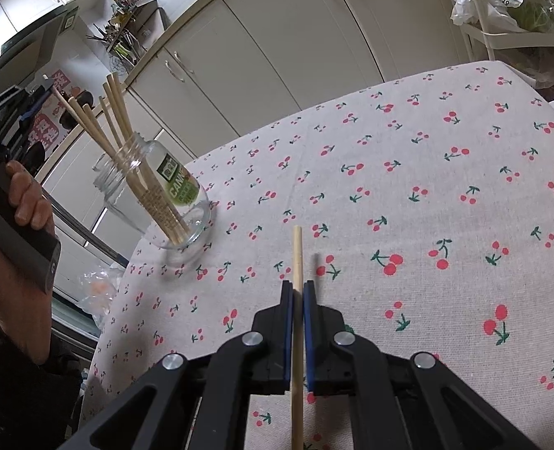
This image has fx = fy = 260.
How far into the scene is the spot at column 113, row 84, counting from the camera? It's 17.9 centimetres away.
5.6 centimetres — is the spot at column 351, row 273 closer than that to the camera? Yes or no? No.
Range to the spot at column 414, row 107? The depth is 18.1 centimetres.
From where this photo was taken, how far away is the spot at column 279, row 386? About 6.5 centimetres.
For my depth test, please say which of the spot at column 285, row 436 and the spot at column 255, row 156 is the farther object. The more distant is the spot at column 255, row 156.
